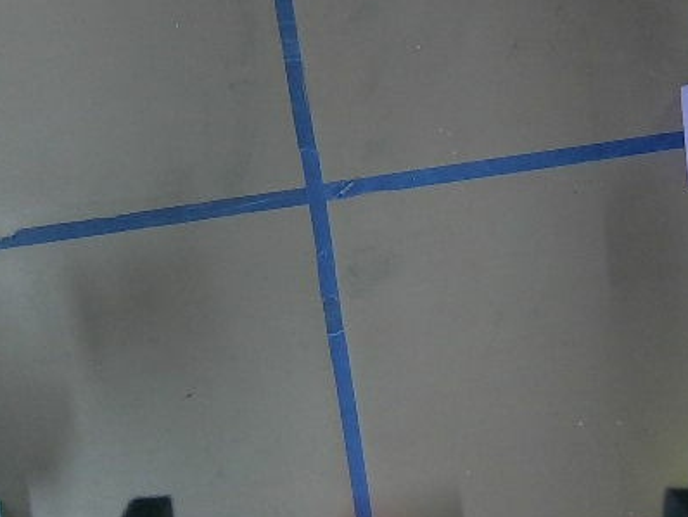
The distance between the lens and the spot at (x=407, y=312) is 48 cm.
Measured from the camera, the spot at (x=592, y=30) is 44 cm away.
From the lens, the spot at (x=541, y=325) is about 48 cm away.
